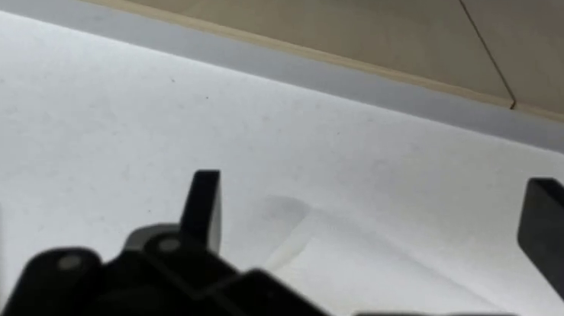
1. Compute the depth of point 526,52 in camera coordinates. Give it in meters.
0.533 m, roughly.
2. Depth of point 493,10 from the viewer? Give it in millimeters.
Point 493,10 sits about 628 mm away.
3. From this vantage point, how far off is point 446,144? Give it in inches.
I'd estimate 14.1 in.
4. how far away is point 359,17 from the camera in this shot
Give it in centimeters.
The camera is 50.5 cm from point 359,17.
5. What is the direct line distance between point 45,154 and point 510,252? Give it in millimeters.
It's about 337 mm.
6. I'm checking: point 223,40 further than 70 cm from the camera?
no
